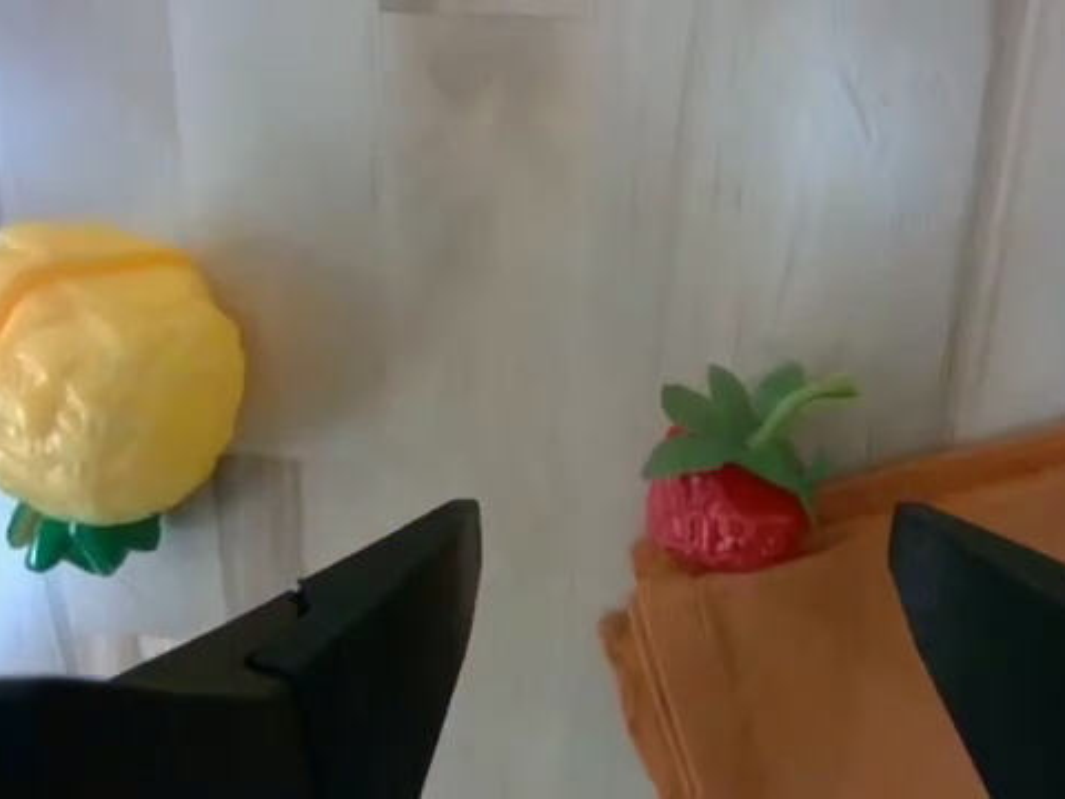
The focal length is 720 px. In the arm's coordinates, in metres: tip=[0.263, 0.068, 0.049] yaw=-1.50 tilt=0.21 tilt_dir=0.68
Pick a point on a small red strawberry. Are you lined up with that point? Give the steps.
Small red strawberry: at (728, 509)
Going straight down, the gripper lands at: (693, 489)
Error right in the picture: about 0.007 m
Error up in the picture: about -0.003 m
Picture right, in the arm's axes = (cos(yaw), sin(yaw)) = (cos(-1.50), sin(-1.50)) = (0.071, -0.997)
Picture up, in the arm's axes = (-sin(yaw), cos(yaw)) = (0.997, 0.071)
Move = error right * picture right + error up * picture up = 0.007 * (0.071, -0.997) + (-0.003) * (0.997, 0.071) = (-0.002, -0.007) m
Target = tip + move = (0.263, 0.068) + (-0.002, -0.007) = (0.261, 0.061) m
Length of the move = sqrt((-0.002)^2 + (-0.007)^2) = 0.007 m
Lined up (within 0.02 m)? 0.007 < 0.02, so yes
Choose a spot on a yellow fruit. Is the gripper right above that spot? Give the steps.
Yellow fruit: at (96, 378)
Going straight down, the gripper lands at: (693, 489)
Error right in the picture: about -0.102 m
Error up in the picture: about 0.021 m
Picture right, in the arm's axes = (cos(yaw), sin(yaw)) = (cos(-1.50), sin(-1.50)) = (0.071, -0.997)
Picture up, in the arm's axes = (-sin(yaw), cos(yaw)) = (0.997, 0.071)
Move = error right * picture right + error up * picture up = -0.102 * (0.071, -0.997) + 0.021 * (0.997, 0.071) = (0.014, 0.103) m
Target = tip + move = (0.263, 0.068) + (0.014, 0.103) = (0.277, 0.171) m
Length of the move = sqrt(0.014^2 + 0.103^2) = 0.104 m
Lined up (within 0.02 m)? 0.104 >= 0.02, so no
